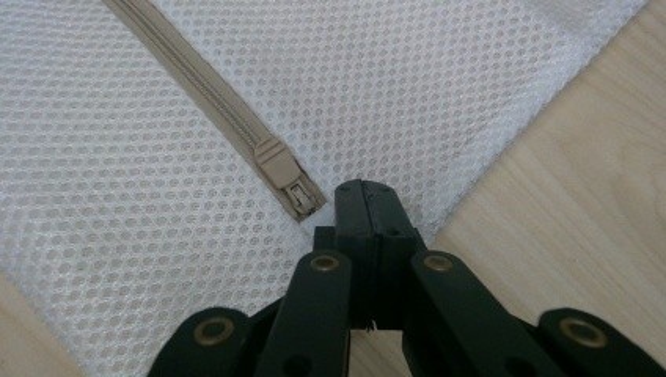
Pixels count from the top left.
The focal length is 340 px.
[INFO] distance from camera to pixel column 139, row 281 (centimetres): 10
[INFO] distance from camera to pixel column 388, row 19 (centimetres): 12
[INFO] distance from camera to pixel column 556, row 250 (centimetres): 12
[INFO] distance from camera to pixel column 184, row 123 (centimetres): 11
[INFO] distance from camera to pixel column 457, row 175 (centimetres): 11
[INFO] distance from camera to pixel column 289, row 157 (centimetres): 11
